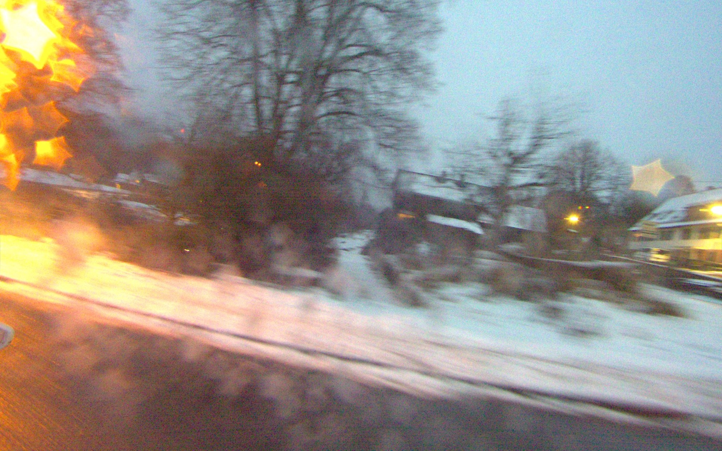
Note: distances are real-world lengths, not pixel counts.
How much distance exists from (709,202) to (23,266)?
59315mm

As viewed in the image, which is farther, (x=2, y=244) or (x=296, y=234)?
(x=2, y=244)

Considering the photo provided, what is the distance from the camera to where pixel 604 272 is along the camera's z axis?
25.1 ft

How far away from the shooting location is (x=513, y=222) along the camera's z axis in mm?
60203

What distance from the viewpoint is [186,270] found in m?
8.02

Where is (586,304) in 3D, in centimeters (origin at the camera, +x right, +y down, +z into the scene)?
(405, 121, 672)

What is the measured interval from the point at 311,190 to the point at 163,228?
3.41 metres

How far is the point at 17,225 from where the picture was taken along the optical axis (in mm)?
10689

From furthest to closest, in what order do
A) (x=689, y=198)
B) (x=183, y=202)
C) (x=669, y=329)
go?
(x=689, y=198)
(x=183, y=202)
(x=669, y=329)

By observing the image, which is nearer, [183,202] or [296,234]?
[296,234]

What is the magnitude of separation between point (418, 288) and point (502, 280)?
2329mm

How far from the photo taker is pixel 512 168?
50.9 feet

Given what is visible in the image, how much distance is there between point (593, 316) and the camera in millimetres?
6395

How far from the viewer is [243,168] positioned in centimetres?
790

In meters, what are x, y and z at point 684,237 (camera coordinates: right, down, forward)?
(39.23, 0.19, 45.29)

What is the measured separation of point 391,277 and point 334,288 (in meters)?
7.98

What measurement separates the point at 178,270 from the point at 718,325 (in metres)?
11.7

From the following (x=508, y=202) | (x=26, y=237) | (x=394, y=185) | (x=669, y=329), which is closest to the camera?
(x=669, y=329)

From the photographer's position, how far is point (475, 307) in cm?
713

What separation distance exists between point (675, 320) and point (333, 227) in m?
7.33

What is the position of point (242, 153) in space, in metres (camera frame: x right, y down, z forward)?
(-2.57, -1.70, 7.97)

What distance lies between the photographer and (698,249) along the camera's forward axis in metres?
42.5

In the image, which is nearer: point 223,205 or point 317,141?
point 223,205
